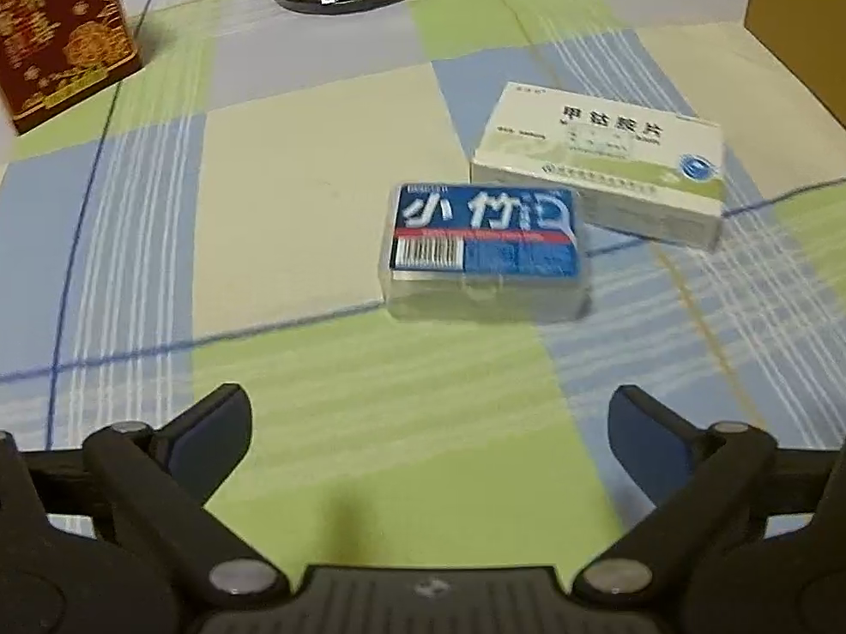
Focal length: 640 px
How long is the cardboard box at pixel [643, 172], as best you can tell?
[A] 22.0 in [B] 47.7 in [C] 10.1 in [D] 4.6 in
[D] 4.6 in
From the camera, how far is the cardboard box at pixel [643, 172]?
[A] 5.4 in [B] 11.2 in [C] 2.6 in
[B] 11.2 in
